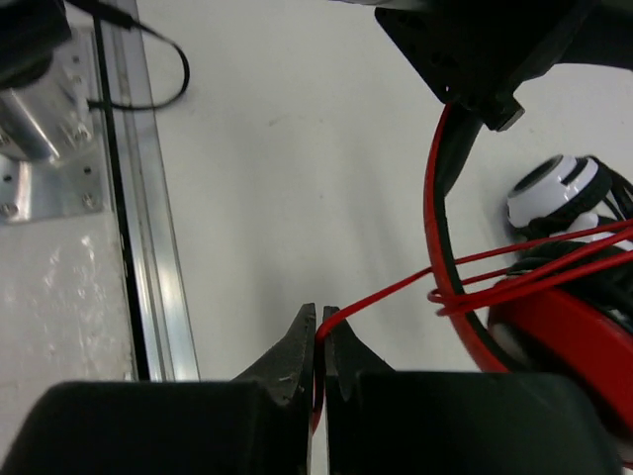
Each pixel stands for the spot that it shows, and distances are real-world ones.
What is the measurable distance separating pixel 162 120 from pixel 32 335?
222 mm

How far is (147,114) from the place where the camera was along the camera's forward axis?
0.383 metres

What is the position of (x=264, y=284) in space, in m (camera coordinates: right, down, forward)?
(-0.052, 0.041, 0.359)

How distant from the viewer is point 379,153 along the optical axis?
1.417ft

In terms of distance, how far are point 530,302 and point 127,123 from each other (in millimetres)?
377

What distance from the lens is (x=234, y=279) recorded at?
354 mm

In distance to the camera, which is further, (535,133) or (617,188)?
(535,133)

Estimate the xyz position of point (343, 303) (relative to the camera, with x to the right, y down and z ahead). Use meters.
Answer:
(0.021, 0.060, 0.371)

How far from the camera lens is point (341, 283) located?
0.377 meters

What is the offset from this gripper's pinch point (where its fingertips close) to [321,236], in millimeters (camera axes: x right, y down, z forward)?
(2, -28, 238)

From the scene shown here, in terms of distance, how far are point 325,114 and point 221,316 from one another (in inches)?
9.57

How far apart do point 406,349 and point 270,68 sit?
0.332 metres

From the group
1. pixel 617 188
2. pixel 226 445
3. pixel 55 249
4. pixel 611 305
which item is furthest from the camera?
pixel 617 188

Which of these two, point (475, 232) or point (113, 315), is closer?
point (113, 315)

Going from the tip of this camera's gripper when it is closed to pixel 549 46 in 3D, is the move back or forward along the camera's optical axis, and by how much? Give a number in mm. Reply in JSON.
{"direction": "back", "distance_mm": 43}

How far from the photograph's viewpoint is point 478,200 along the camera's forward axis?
446 mm

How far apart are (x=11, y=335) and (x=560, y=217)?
1.579 feet

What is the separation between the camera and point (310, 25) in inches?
18.27

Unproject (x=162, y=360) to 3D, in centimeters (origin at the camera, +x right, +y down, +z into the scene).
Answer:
(-13.2, 10.0, 32.0)

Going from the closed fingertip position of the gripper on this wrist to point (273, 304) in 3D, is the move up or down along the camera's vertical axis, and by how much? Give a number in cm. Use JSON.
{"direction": "down", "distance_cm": 3.5}

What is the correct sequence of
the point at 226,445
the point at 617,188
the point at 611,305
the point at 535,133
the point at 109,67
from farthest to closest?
the point at 535,133 → the point at 617,188 → the point at 109,67 → the point at 611,305 → the point at 226,445

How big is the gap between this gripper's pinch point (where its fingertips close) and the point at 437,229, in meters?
0.065

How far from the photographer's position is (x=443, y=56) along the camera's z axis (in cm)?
12.5

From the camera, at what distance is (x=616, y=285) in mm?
138

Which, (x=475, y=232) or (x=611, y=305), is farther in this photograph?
(x=475, y=232)

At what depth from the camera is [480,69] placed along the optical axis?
0.116 metres

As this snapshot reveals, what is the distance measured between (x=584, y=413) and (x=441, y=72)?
12.0 centimetres
